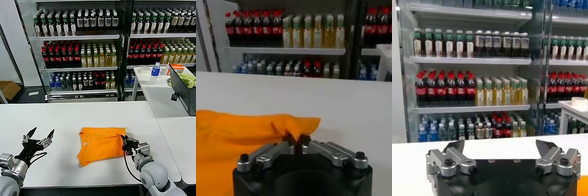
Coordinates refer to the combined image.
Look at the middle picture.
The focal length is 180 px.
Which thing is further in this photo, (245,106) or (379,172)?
(245,106)

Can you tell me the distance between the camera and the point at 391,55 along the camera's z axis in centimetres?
78.3

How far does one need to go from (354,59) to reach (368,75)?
9.15 inches

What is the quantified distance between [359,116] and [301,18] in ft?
3.30

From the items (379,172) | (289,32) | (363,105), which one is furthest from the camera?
(289,32)

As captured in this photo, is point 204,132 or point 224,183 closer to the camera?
point 224,183

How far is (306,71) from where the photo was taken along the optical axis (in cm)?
127.0

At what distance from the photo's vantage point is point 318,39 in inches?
46.19

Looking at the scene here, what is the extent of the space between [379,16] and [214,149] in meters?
1.18

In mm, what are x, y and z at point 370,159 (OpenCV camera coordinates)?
(115, 92, 263)

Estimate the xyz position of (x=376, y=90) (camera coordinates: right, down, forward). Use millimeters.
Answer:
(216, -20, 464)

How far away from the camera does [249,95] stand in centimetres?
45.6

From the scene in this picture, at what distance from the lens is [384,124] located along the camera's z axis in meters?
0.34

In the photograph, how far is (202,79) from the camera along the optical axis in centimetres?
56.3

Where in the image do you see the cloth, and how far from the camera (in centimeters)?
(226, 143), 27.1 centimeters

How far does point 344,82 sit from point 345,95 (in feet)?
0.27

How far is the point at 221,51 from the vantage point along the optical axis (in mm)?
1336

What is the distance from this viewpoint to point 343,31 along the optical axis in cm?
112.7
